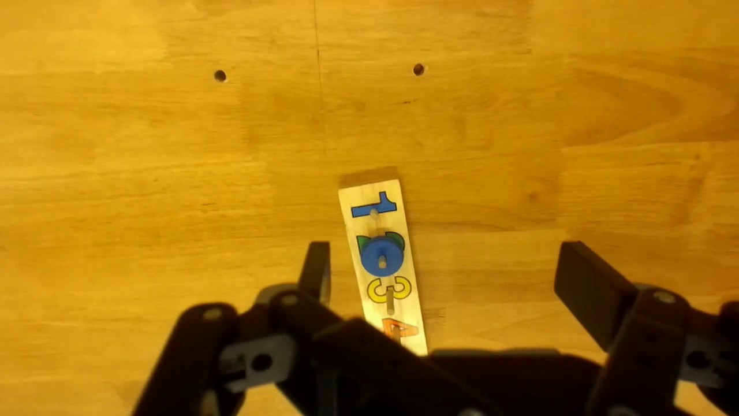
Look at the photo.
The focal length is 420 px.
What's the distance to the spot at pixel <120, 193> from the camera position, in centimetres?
~37.9 centimetres
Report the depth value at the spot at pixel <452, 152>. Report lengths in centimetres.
~36.5 centimetres
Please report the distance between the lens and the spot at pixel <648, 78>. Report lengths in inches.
~13.5 inches
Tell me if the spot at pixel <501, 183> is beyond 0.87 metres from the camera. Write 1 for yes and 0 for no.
0
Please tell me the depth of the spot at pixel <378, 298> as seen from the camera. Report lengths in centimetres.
~40.4 centimetres
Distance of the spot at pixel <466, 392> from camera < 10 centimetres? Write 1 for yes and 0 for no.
1
